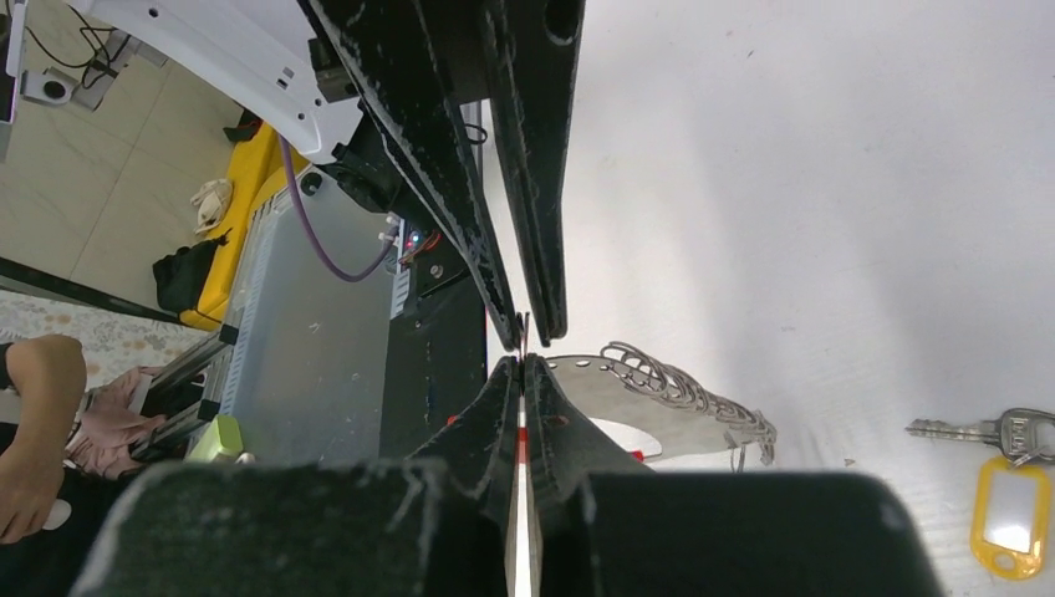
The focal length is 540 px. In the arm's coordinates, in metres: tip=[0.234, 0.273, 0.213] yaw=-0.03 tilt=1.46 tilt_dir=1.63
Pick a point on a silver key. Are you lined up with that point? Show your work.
Silver key: pixel (1009, 434)
Going straight down, the gripper lands at: (759, 490)
Gap right in the picture ≈ 0.108 m
Gap up in the picture ≈ 0.008 m
Picture right, in the arm's axes = (cos(yaw), sin(yaw)) = (cos(-0.03), sin(-0.03)) = (1.000, -0.030)
Picture up, in the arm's axes = (-sin(yaw), cos(yaw)) = (0.030, 1.000)
Move = gap right × picture right + gap up × picture up = 0.108 × (1.000, -0.030) + 0.008 × (0.030, 1.000) = (0.108, 0.005) m
Goal = tip + move = (0.234, 0.273) + (0.108, 0.005) = (0.342, 0.278) m
Distance to move = √(0.108² + 0.005²) = 0.108 m
Lined up (within 0.02 m)? 0.108 ≥ 0.02, so no
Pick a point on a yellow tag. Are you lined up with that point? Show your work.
Yellow tag: pixel (1013, 504)
Going straight down, the gripper lands at: (759, 490)
Gap right in the picture ≈ 0.099 m
Gap up in the picture ≈ -0.018 m
Picture right, in the arm's axes = (cos(yaw), sin(yaw)) = (cos(-0.03), sin(-0.03)) = (1.000, -0.030)
Picture up, in the arm's axes = (-sin(yaw), cos(yaw)) = (0.030, 1.000)
Move = gap right × picture right + gap up × picture up = 0.099 × (1.000, -0.030) + (-0.018) × (0.030, 1.000) = (0.098, -0.021) m
Goal = tip + move = (0.234, 0.273) + (0.098, -0.021) = (0.332, 0.252) m
Distance to move = √(0.098² + (-0.021)²) = 0.100 m
Lined up (within 0.02 m)? 0.100 ≥ 0.02, so no
